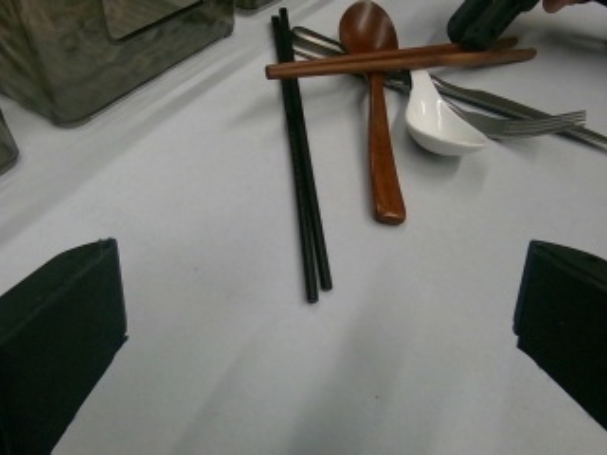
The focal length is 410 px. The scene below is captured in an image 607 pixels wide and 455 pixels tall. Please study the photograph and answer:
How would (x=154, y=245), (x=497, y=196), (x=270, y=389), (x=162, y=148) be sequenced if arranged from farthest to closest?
(x=497, y=196) > (x=162, y=148) > (x=154, y=245) > (x=270, y=389)

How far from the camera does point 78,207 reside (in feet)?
0.56

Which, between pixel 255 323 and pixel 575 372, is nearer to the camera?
pixel 575 372

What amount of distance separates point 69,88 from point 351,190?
0.14m

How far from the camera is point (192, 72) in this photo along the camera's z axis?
0.809 feet

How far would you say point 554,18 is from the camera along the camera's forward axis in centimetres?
40.5

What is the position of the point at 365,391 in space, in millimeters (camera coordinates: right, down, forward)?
(21, 56, 142)

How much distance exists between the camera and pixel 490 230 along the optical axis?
203 mm

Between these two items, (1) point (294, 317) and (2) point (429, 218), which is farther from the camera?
(2) point (429, 218)

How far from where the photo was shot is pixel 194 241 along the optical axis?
16.9 cm

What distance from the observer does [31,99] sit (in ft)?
0.64

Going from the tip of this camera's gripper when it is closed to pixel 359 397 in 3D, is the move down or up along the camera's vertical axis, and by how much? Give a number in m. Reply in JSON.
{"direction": "down", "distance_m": 0.050}

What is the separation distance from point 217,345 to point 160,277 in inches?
1.40

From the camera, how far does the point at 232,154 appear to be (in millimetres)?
206

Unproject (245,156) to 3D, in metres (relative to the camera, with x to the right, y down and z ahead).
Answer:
(-0.029, -0.036, 0.207)

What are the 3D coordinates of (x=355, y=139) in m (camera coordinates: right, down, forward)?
(0.029, -0.049, 0.232)

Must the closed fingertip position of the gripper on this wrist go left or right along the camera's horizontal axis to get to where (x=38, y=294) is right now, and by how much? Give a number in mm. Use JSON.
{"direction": "left", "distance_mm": 46}

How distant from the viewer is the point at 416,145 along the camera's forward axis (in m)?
0.24

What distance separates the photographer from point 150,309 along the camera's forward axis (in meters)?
0.15

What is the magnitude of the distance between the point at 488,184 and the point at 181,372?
180mm

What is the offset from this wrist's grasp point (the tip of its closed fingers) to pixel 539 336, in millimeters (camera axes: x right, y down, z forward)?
(41, 13, -34)

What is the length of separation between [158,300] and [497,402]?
12.7 cm

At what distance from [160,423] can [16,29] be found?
16.6cm

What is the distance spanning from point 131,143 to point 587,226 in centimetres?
23.4

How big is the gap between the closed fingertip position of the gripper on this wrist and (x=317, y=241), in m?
0.06

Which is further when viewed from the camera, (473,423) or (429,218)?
(429,218)

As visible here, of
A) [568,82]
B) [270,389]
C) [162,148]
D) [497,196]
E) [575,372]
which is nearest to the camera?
[575,372]
